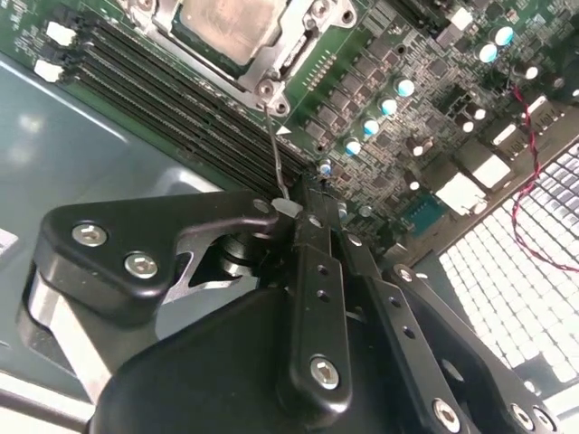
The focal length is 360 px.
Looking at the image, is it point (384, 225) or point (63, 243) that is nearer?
point (63, 243)

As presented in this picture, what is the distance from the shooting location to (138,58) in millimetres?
185

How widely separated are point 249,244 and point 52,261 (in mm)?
53

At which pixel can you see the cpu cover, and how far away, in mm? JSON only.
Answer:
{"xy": [291, 47], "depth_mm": 177}

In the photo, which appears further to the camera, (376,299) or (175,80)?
(175,80)

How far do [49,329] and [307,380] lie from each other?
0.056m

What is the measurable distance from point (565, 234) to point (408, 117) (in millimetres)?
95

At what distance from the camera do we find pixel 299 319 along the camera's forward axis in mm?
71

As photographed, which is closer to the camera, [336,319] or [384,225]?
[336,319]

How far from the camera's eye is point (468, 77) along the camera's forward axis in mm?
187

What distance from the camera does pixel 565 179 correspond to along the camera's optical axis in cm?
16.1

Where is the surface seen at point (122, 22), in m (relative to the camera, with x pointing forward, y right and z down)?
(0.178, -0.083, -0.097)

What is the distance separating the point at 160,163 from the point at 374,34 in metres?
0.135

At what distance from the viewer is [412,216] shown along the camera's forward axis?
0.228 metres

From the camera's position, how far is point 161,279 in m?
0.069

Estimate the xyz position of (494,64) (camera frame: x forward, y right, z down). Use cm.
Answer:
(18.3, 10.6, -7.8)

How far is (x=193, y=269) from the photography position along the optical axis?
95 millimetres

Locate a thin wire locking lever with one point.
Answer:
(276, 154)

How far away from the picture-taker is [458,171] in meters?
0.187
